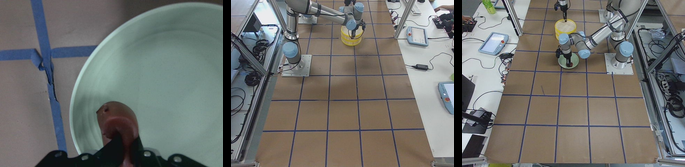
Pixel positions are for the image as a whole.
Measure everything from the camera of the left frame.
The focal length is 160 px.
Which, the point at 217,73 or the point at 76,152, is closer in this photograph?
the point at 217,73

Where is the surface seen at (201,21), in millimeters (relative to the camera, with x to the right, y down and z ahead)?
(74, -52, 134)

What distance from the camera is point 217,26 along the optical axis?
135 millimetres

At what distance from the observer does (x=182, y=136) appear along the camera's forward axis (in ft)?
0.596

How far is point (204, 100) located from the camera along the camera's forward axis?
0.168 metres

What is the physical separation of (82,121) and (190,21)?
133 mm

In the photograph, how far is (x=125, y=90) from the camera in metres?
0.162

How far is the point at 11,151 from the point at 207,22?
0.795 ft

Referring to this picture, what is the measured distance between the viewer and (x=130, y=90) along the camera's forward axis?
163mm

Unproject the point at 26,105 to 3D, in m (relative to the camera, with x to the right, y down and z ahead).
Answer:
(-0.090, 0.023, 0.170)

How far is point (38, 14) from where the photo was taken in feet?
0.469

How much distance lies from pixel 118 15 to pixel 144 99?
0.085 meters

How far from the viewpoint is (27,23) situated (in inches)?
5.71

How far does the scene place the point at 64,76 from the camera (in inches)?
6.30

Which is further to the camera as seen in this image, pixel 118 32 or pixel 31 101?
pixel 31 101

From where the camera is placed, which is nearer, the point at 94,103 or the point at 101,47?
the point at 101,47

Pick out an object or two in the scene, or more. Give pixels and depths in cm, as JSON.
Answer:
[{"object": "reddish-brown bun", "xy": [116, 116], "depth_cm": 13.8}]

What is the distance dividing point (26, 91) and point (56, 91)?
3.1 cm
